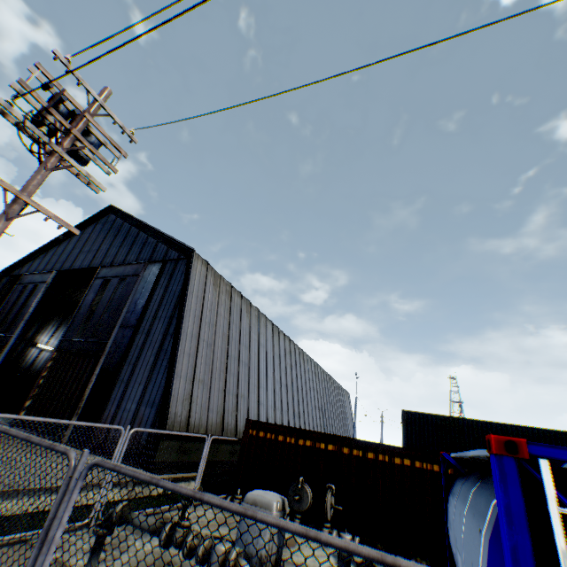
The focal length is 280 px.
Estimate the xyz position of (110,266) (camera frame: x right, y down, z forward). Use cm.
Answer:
(-1224, -122, 2003)

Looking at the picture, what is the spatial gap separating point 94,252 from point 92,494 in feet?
61.7

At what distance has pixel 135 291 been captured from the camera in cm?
1769

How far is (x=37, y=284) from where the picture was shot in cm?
2295

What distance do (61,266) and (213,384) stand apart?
57.7ft

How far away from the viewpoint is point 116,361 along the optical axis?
50.5ft

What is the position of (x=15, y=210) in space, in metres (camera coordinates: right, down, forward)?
(-5.30, -1.45, 5.61)

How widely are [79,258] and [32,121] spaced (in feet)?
64.1

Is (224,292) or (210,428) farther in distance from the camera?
(224,292)

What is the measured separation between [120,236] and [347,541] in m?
24.5

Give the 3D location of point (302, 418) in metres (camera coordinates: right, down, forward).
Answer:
(1.85, 13.13, 27.55)

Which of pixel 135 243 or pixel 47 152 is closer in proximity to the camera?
pixel 47 152

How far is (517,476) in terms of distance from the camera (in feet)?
6.73

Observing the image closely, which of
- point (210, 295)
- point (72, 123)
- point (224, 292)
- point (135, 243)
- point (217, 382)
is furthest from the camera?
point (135, 243)

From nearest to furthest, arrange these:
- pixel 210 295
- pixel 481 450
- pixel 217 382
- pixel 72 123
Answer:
pixel 481 450, pixel 72 123, pixel 217 382, pixel 210 295

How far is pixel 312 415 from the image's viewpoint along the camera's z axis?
30500 millimetres

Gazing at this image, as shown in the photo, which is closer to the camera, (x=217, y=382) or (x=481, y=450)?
(x=481, y=450)

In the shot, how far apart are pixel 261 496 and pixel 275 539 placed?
2.91ft

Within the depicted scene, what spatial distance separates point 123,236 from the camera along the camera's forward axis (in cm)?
2175

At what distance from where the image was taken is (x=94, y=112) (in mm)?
7125

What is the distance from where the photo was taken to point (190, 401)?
13.7 meters

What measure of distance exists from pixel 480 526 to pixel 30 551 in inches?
303

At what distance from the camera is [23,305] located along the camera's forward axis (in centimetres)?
2342
